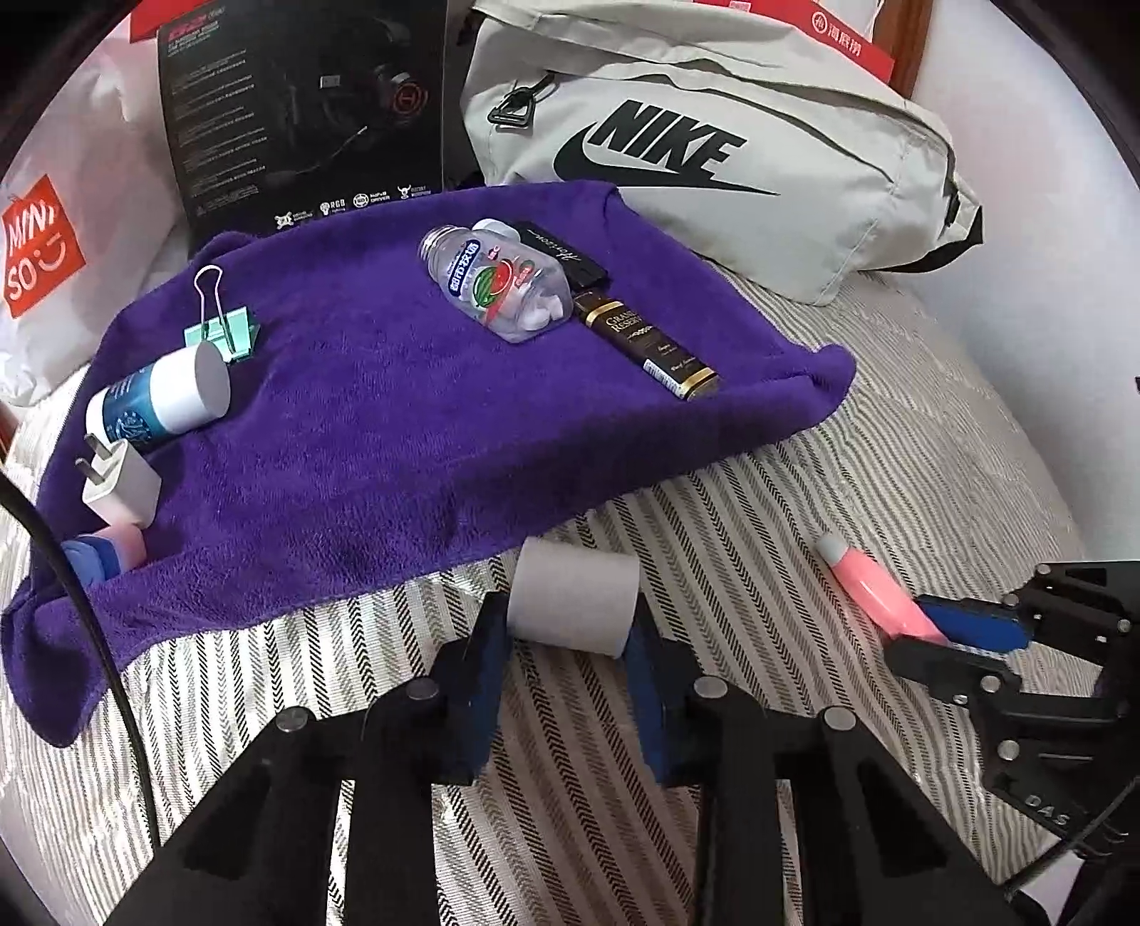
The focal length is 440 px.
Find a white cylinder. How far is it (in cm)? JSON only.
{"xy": [571, 596], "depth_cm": 10.5}
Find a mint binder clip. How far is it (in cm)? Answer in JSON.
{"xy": [231, 333], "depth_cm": 16.2}
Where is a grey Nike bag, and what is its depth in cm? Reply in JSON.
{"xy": [749, 139], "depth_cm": 18.3}
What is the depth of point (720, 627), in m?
0.13
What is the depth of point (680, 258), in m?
0.20
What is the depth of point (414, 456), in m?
0.15
